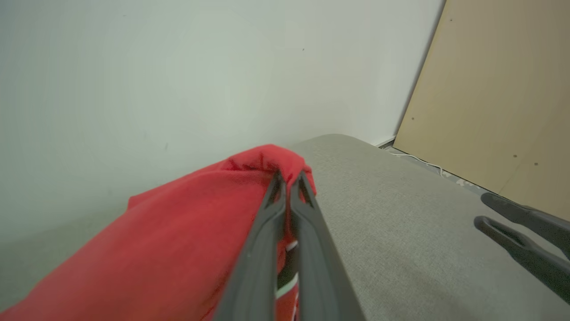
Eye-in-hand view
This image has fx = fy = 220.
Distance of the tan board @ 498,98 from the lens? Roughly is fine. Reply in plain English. It's about 84 cm away.
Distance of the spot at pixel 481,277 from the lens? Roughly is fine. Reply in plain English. It's about 26 cm away.
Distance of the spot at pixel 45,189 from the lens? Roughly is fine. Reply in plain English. It's about 35 cm away.
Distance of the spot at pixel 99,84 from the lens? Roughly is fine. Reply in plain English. It's about 35 cm away.
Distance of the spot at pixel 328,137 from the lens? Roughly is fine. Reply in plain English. It's about 61 cm away.
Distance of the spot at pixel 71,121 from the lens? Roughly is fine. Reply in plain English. It's about 34 cm away.
